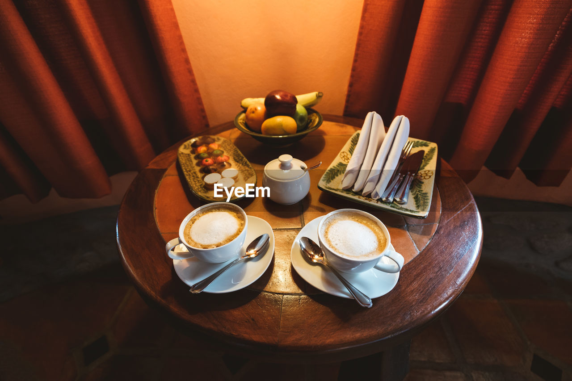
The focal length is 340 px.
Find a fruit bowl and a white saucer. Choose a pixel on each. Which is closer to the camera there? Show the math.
Fruit bowl: pixel (280, 139), depth: about 70.2 cm
White saucer: pixel (329, 280), depth: about 47.1 cm
Depths: 47.1 < 70.2
Closer to the camera: white saucer
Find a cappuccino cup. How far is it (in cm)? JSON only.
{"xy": [357, 242], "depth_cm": 45.7}
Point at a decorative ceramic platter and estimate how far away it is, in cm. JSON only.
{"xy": [415, 190], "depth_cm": 61.2}
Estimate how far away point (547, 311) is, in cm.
91.2
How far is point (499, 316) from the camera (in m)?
0.91
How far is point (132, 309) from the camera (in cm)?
95.6
